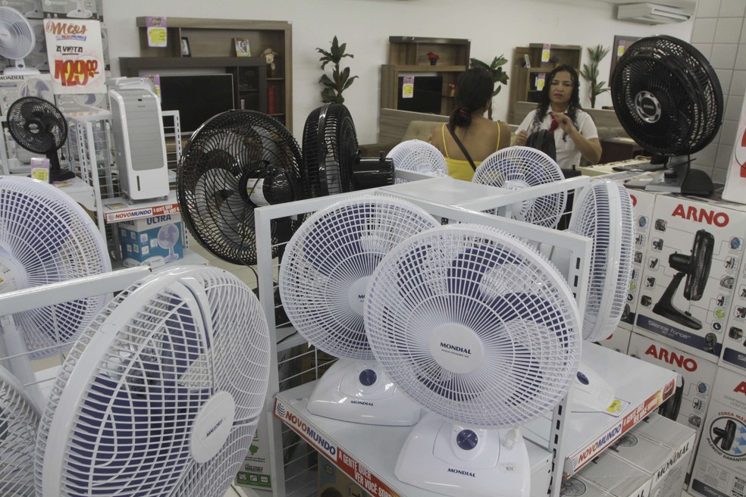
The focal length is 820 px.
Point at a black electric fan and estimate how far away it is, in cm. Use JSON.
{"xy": [669, 108], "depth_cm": 255.5}
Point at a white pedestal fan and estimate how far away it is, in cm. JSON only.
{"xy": [341, 301], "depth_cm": 176.2}
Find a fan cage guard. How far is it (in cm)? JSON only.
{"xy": [483, 317], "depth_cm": 148.7}
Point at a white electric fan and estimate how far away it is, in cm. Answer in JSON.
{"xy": [604, 277], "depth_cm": 185.4}
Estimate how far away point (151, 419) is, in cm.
127.0
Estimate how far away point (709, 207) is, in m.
2.505
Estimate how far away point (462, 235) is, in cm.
148.5
